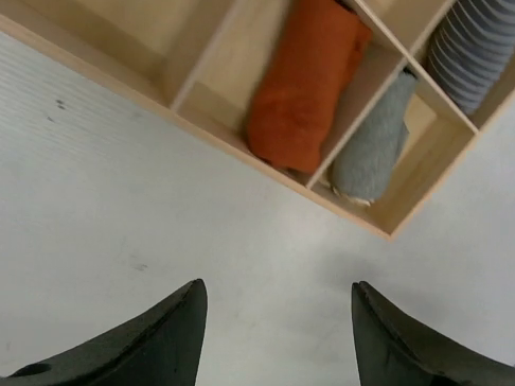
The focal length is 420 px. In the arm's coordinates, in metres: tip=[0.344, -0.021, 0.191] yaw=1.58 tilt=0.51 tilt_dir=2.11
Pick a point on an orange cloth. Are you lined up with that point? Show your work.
Orange cloth: pixel (325, 38)
Going straight down, the gripper lands at: (176, 123)
Gap right in the image: about 0.086 m
Gap up in the image: about 0.052 m
Image right, in the arm's axes = (cos(yaw), sin(yaw)) = (cos(1.58), sin(1.58)) = (-0.009, 1.000)
Image up, in the arm's axes = (-sin(yaw), cos(yaw)) = (-1.000, -0.009)
Move = gap right * image right + gap up * image up = 0.086 * (-0.009, 1.000) + 0.052 * (-1.000, -0.009) = (-0.053, 0.086) m
Goal = tip + move = (0.344, -0.021) + (-0.053, 0.086) = (0.291, 0.065) m
Distance to move = sqrt((-0.053)^2 + 0.086^2) = 0.101 m
Lined up (within 0.02 m)? 0.101 >= 0.02, so no
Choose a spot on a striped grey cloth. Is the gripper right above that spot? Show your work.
Striped grey cloth: pixel (474, 44)
Going straight down, the gripper lands at: (176, 123)
Gap right in the image: about 0.196 m
Gap up in the image: about 0.042 m
Image right, in the arm's axes = (cos(yaw), sin(yaw)) = (cos(1.58), sin(1.58)) = (-0.009, 1.000)
Image up, in the arm's axes = (-sin(yaw), cos(yaw)) = (-1.000, -0.009)
Move = gap right * image right + gap up * image up = 0.196 * (-0.009, 1.000) + 0.042 * (-1.000, -0.009) = (-0.044, 0.196) m
Goal = tip + move = (0.344, -0.021) + (-0.044, 0.196) = (0.300, 0.175) m
Distance to move = sqrt((-0.044)^2 + 0.196^2) = 0.201 m
Lined up (within 0.02 m)? 0.201 >= 0.02, so no
